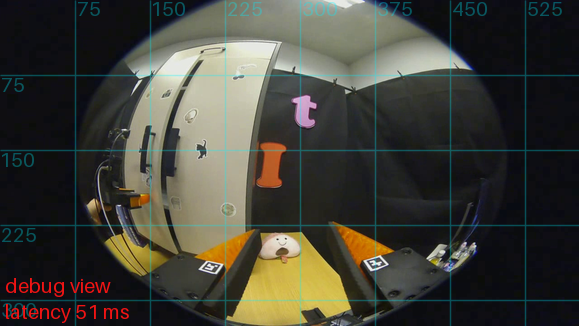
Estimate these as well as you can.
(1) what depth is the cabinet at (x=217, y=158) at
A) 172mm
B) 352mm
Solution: B)
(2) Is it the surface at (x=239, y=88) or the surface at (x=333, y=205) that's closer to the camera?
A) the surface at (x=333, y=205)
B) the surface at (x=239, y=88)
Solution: B)
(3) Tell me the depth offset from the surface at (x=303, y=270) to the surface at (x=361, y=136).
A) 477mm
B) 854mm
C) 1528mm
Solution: A)
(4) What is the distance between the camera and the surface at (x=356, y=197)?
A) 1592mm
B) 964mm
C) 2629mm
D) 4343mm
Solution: B)
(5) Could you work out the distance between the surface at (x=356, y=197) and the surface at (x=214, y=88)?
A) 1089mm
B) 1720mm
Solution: A)
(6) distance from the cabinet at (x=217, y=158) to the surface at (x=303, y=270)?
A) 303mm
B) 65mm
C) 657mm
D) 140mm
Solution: C)
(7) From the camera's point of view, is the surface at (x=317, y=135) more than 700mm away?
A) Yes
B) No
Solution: A)
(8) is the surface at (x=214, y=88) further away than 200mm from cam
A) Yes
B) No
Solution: A)
